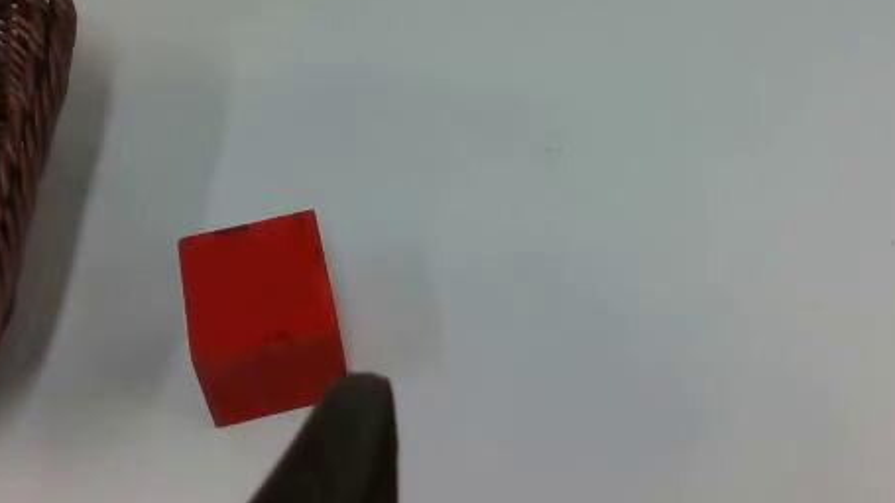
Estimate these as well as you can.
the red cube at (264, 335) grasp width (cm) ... 4.7
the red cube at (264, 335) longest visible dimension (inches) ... 2.6
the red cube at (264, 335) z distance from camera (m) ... 0.387
